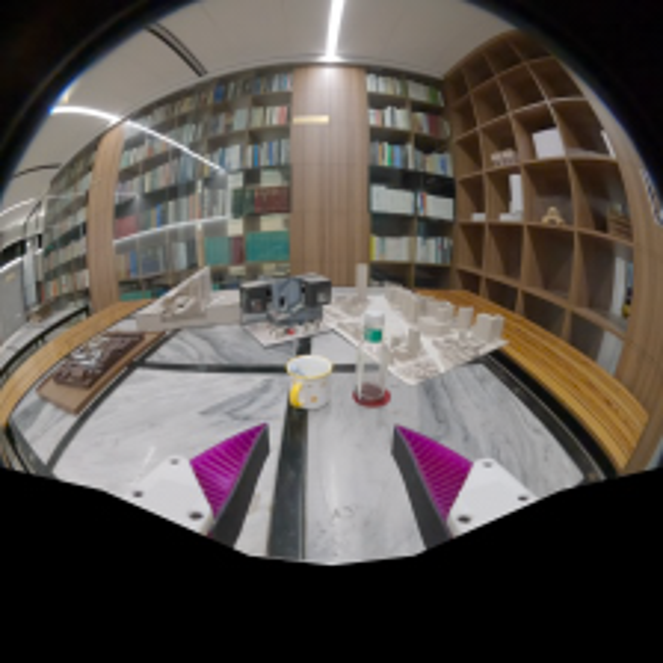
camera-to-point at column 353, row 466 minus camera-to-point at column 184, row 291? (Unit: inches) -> About -25.1 in.
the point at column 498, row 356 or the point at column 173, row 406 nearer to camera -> I'd say the point at column 173, row 406.
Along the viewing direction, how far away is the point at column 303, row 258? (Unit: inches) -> It's roughly 95.4 in from the lens.
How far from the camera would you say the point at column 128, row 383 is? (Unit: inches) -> Somewhere near 23.3 in.
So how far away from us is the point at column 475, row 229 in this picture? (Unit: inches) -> About 93.2 in from the camera.
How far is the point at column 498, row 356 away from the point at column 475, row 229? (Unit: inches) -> Estimated: 77.0 in.
